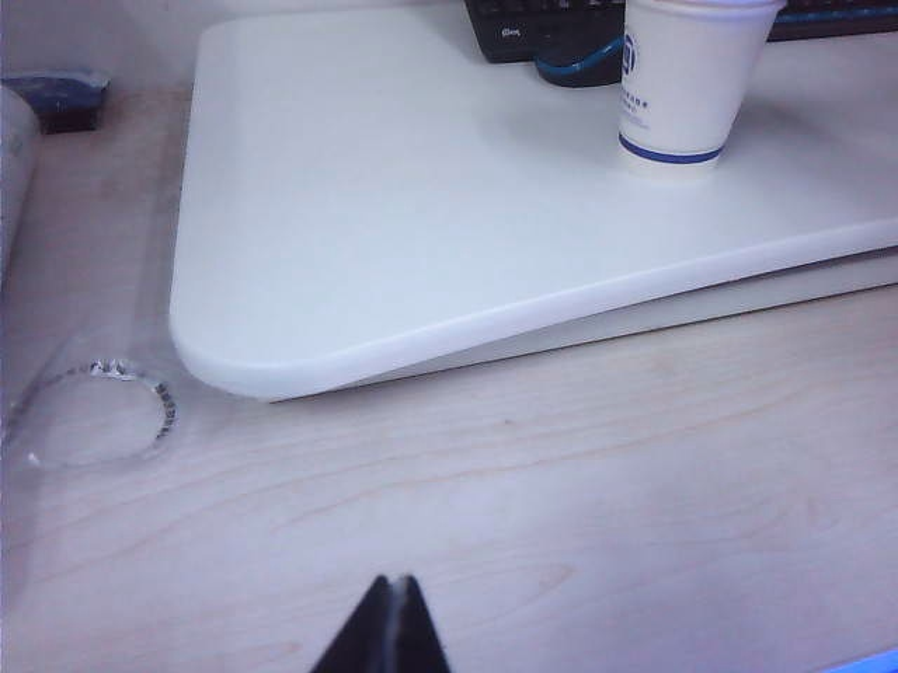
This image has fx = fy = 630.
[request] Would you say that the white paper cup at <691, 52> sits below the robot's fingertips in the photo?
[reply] no
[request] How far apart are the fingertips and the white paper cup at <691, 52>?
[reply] 27.6 centimeters
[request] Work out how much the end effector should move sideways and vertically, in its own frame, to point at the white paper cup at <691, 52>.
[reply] 10.9 centimeters to the right and 5.2 centimeters up
